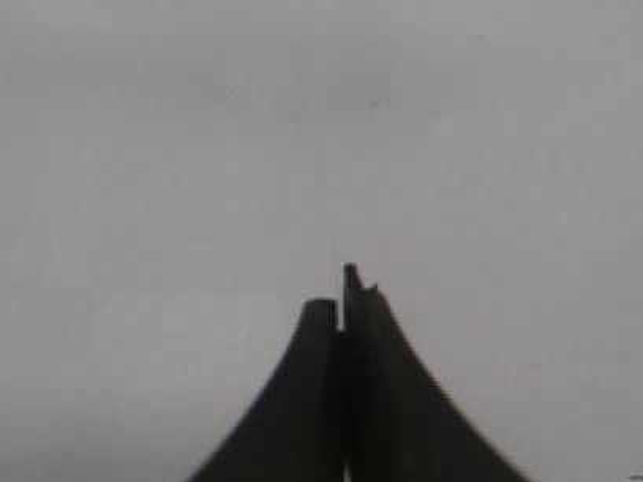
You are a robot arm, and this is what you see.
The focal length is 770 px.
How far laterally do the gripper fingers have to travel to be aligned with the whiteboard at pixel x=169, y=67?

The TCP must translate sideways to align with the whiteboard at pixel x=169, y=67, by 0.070 m to the left.

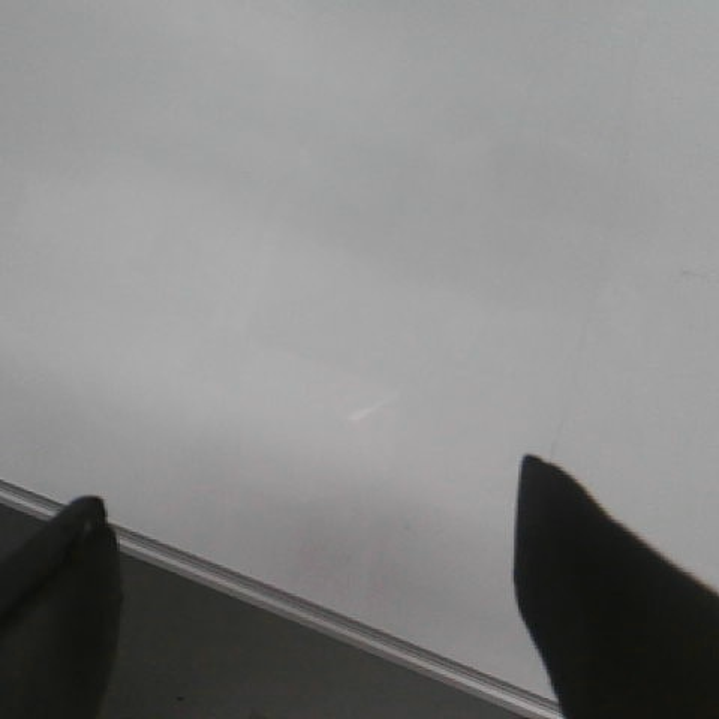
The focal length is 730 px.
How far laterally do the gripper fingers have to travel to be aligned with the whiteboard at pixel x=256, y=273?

The TCP must translate sideways to align with the whiteboard at pixel x=256, y=273, by 0.024 m to the left.

